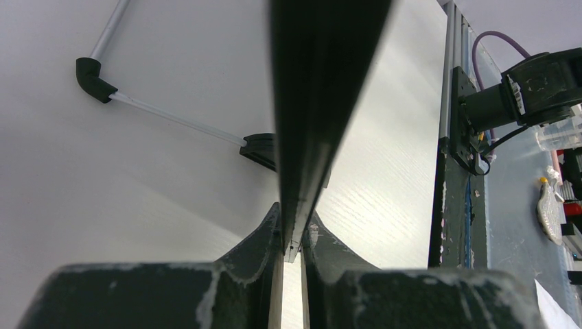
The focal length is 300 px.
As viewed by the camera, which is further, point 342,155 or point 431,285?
point 342,155

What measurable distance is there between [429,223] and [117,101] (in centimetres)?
32.7

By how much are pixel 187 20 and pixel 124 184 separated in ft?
0.40

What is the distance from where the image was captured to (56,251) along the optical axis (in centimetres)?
13.4

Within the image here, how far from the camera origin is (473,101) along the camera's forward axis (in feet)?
1.44

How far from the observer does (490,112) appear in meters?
0.42

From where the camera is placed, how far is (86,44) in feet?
0.54

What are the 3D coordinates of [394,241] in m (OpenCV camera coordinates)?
(0.098, 0.075, 0.293)

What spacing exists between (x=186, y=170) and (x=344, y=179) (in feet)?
0.47

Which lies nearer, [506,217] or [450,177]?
[450,177]

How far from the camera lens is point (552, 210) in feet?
2.05

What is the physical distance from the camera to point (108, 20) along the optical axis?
17.4 centimetres

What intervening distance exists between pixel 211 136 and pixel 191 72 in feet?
0.15

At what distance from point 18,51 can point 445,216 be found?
1.330ft

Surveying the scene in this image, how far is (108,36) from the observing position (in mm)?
171

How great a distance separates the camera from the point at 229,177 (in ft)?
0.65

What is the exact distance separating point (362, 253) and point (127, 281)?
0.810ft

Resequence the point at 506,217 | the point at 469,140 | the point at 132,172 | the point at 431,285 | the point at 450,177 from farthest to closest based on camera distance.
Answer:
the point at 506,217 → the point at 469,140 → the point at 450,177 → the point at 132,172 → the point at 431,285

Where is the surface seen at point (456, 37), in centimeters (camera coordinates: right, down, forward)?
(29.9, -23.9, 54.8)

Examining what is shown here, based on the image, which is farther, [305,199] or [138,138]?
[138,138]

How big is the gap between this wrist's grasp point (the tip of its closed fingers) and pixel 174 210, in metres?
0.07

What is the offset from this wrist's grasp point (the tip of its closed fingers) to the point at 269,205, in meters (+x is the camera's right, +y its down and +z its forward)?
(-0.017, 0.010, 0.063)

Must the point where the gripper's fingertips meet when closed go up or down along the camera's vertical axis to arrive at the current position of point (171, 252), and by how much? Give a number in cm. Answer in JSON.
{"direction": "down", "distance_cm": 3.0}

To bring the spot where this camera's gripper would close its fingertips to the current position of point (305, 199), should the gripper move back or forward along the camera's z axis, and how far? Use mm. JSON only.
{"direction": "back", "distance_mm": 84}

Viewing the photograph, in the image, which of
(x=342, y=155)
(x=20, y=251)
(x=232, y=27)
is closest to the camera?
(x=20, y=251)

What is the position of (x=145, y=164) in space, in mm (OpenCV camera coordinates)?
(-85, 0, 167)

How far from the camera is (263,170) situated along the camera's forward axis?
0.22m
